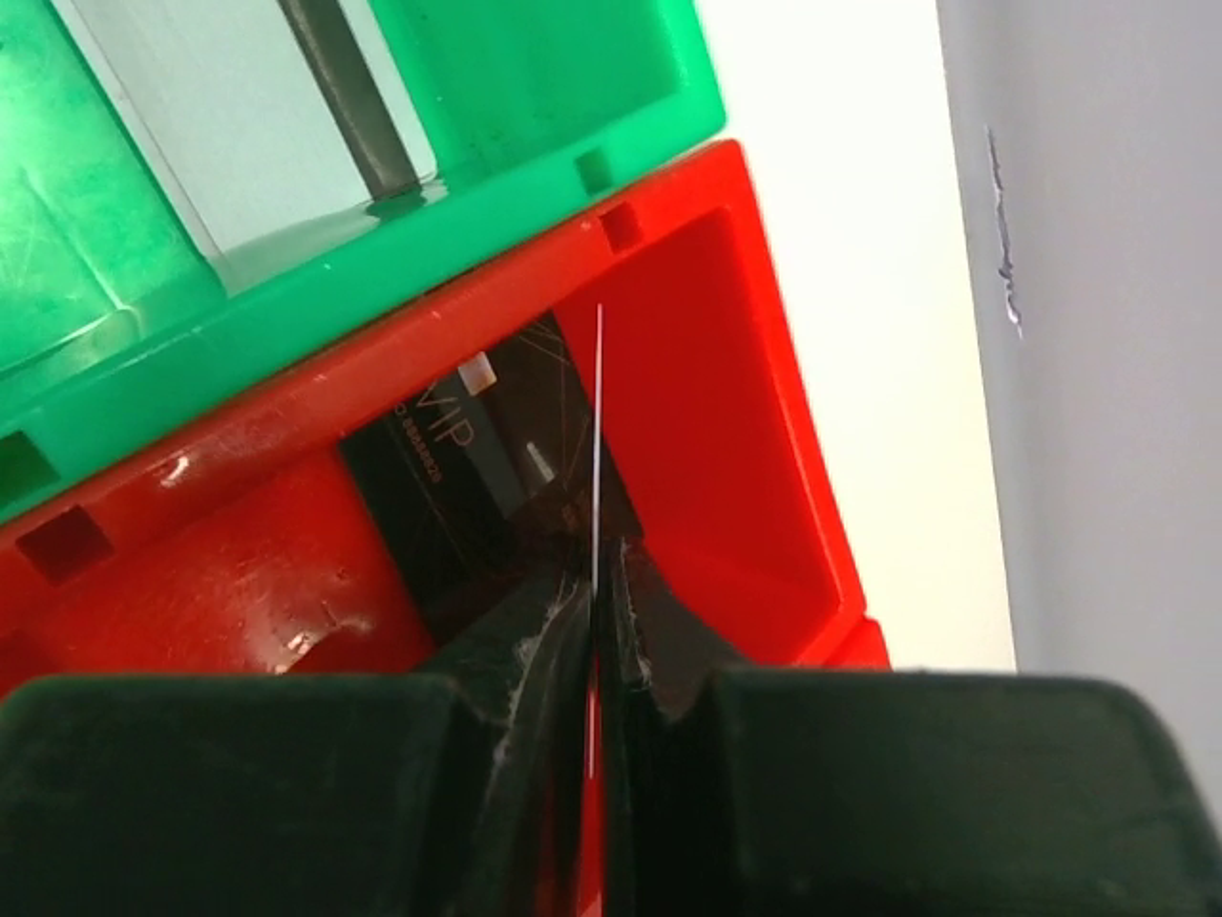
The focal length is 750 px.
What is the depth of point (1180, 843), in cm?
2.9
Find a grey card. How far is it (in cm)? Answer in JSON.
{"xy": [346, 98], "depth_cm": 16.2}
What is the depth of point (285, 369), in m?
0.097
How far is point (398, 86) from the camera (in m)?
0.168
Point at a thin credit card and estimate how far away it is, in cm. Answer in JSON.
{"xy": [596, 409], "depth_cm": 20.5}
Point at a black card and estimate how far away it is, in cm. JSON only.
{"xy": [449, 461], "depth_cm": 18.6}
